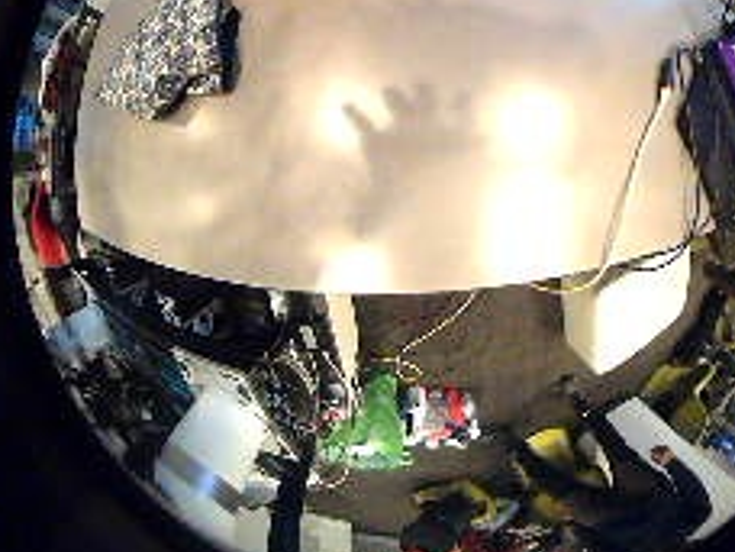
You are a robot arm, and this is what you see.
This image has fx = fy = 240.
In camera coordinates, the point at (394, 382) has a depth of 48.1 in.
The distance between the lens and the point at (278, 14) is 6.5 in.
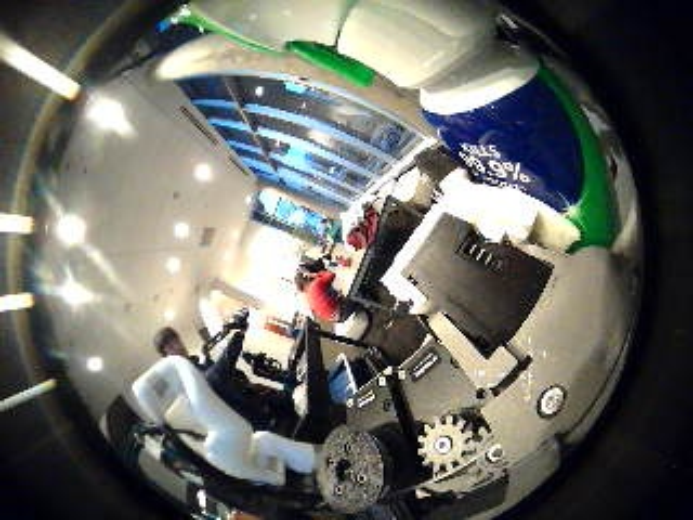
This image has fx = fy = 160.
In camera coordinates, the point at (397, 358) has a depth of 47.4 in.
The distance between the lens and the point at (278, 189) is 225.8 in.
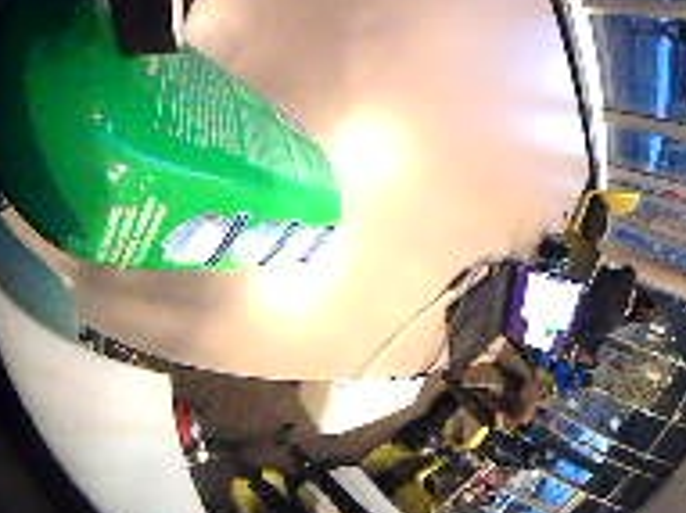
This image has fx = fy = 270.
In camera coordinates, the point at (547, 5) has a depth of 12.2 in.
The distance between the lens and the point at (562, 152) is 23.9 in.
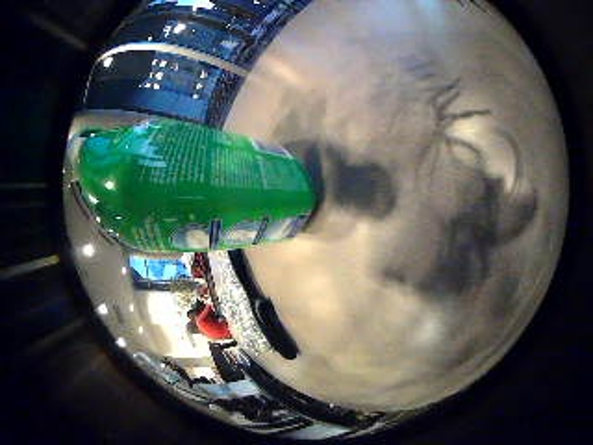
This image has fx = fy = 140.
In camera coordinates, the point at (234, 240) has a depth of 2.7 in.
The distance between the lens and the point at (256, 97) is 10.7 in.
